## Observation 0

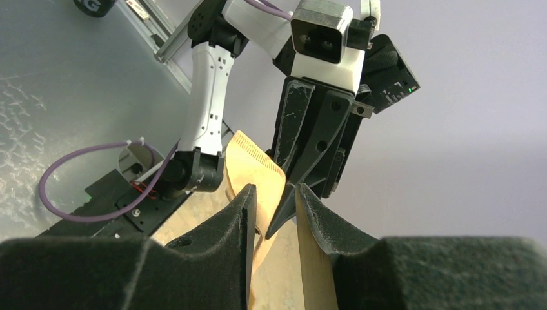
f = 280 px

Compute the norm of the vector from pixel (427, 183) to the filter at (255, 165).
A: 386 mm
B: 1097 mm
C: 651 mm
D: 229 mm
C
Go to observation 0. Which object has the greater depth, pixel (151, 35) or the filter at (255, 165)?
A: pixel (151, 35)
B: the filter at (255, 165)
A
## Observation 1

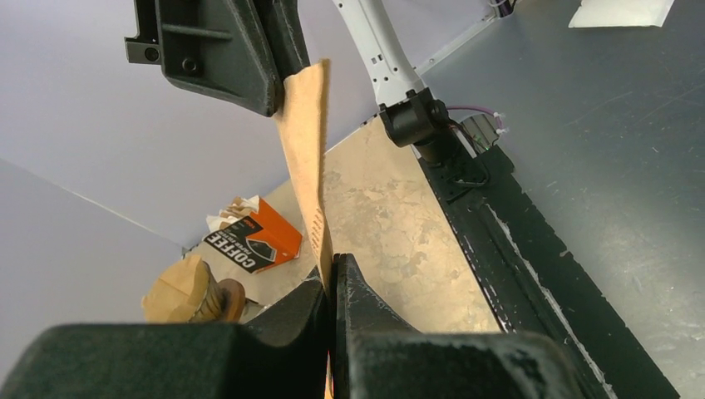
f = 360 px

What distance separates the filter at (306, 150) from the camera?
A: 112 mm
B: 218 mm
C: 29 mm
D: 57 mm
A
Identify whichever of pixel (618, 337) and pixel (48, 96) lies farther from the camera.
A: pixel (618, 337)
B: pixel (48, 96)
B
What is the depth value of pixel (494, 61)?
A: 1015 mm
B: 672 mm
B
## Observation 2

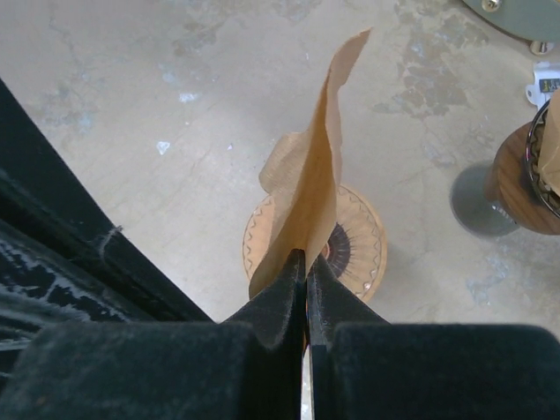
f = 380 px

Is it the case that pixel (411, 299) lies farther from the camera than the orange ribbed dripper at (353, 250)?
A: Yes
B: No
A
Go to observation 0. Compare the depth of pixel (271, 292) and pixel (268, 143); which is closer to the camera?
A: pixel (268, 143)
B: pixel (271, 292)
B
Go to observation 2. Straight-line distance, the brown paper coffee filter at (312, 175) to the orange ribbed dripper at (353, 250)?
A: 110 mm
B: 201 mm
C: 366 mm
B
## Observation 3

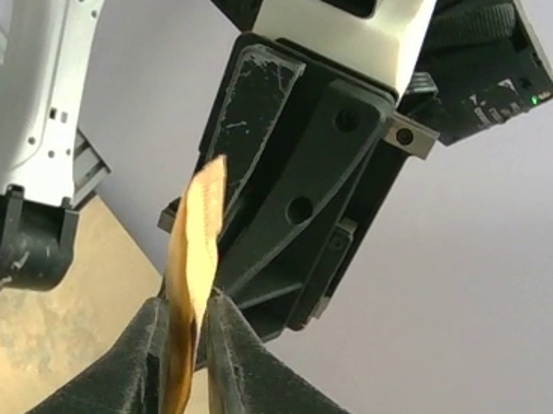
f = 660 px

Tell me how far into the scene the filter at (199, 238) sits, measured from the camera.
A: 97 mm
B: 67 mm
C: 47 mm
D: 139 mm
D
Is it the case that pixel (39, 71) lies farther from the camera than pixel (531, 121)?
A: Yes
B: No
B
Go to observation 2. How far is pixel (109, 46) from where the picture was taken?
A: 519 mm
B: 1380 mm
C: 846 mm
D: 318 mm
A
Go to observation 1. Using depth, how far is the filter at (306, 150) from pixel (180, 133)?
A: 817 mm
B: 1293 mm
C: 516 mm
A
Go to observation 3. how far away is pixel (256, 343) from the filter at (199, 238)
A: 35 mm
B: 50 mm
A
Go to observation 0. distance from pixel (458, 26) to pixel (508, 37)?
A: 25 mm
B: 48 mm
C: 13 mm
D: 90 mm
D
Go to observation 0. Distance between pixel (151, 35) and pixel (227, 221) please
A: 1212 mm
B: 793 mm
B
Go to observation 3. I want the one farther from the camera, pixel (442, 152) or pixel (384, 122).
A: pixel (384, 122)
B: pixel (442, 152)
B
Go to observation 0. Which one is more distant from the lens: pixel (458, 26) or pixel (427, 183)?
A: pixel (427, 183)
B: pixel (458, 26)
A
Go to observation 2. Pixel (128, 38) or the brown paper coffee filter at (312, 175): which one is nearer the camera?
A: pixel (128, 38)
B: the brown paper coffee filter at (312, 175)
B
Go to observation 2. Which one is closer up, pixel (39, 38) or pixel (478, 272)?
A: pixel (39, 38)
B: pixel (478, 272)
B
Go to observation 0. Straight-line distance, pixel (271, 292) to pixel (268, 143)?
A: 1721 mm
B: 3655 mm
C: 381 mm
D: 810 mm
C
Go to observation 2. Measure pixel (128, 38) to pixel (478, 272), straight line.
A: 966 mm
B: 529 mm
B
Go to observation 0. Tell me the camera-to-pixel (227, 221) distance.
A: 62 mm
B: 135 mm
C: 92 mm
C
